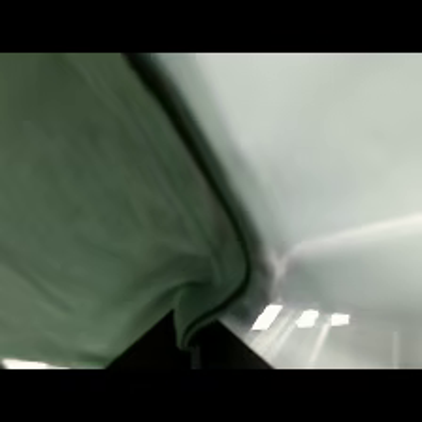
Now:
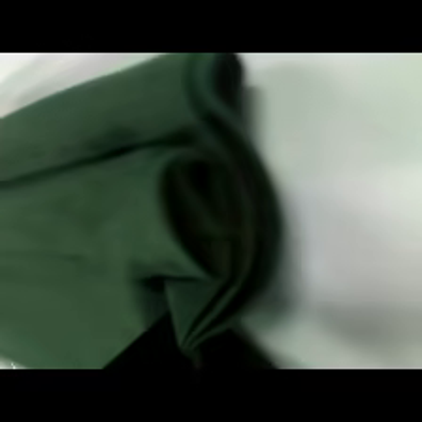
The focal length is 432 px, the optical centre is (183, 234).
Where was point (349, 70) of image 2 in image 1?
out of view
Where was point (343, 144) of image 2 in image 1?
out of view
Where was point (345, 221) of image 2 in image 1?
out of view
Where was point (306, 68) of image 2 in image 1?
out of view
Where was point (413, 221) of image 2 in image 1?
out of view
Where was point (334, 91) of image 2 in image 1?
out of view
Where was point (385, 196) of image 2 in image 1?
out of view
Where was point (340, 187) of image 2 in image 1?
out of view
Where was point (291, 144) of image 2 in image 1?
out of view
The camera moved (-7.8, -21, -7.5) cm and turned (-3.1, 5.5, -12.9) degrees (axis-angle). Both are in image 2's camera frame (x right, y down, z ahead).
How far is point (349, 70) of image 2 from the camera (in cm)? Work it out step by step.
In image 1: out of view, so can't triangulate
Depth by eye ~ 11.0 cm
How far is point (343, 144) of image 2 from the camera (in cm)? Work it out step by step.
In image 1: out of view, so can't triangulate
Depth by eye ~ 11.9 cm
